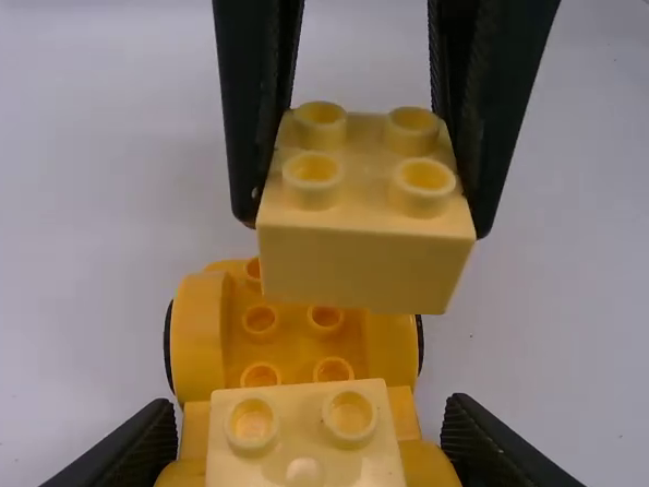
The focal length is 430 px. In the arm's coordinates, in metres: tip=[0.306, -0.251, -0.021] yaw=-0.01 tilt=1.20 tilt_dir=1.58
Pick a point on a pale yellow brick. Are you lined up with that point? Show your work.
Pale yellow brick: at (303, 472)
Where the gripper would land if lowered vertically: (311, 420)
Error right in the image ≈ 0.000 m
Error up in the image ≈ -0.017 m
Image right, in the arm's axes = (cos(yaw), sin(yaw)) = (cos(-0.01), sin(-0.01)) = (1.000, -0.010)
Image up, in the arm's axes = (-sin(yaw), cos(yaw)) = (0.010, 1.000)
Move = error right * image right + error up * image up = 0.000 * (1.000, -0.010) + (-0.017) * (0.010, 1.000) = (0.000, -0.017) m
Goal = tip + move = (0.306, -0.251) + (0.000, -0.017) = (0.306, -0.268) m
Length of the move = sqrt(0.000^2 + (-0.017)^2) = 0.017 m
Lined up (within 0.02 m)? 0.017 < 0.02, so yes
